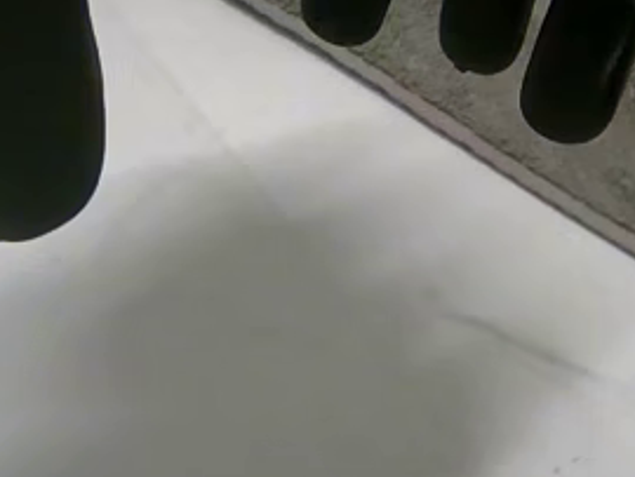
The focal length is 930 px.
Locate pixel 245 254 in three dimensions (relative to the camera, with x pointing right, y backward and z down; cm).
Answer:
(-1.5, -20.6, 0.3)

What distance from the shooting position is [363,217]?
233 millimetres

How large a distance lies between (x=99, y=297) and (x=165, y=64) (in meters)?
0.079

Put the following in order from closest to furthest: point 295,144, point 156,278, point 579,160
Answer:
point 156,278
point 295,144
point 579,160

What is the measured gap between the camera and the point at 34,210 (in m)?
0.089

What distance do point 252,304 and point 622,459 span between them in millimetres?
96

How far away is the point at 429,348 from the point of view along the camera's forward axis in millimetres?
212

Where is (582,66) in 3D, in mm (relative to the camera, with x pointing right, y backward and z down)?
(38, -129, -25)

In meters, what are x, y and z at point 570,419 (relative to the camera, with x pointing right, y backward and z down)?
(0.060, -0.218, 0.043)

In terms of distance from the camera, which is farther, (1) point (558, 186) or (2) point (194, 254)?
(1) point (558, 186)

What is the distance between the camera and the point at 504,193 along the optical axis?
0.269 meters

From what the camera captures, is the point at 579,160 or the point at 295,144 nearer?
the point at 295,144

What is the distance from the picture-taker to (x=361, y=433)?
0.617 feet

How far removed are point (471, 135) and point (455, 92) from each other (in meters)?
0.020

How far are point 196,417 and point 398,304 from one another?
63 mm

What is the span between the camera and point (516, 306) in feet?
0.778

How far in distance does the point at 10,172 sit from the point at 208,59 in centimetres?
16.9

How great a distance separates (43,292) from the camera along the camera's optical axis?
0.177 meters

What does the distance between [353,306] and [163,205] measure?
0.048 m

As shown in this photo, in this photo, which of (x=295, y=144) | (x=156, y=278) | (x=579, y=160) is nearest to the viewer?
(x=156, y=278)

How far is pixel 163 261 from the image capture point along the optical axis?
0.639ft

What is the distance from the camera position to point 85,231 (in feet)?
0.627

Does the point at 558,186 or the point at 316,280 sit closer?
the point at 316,280
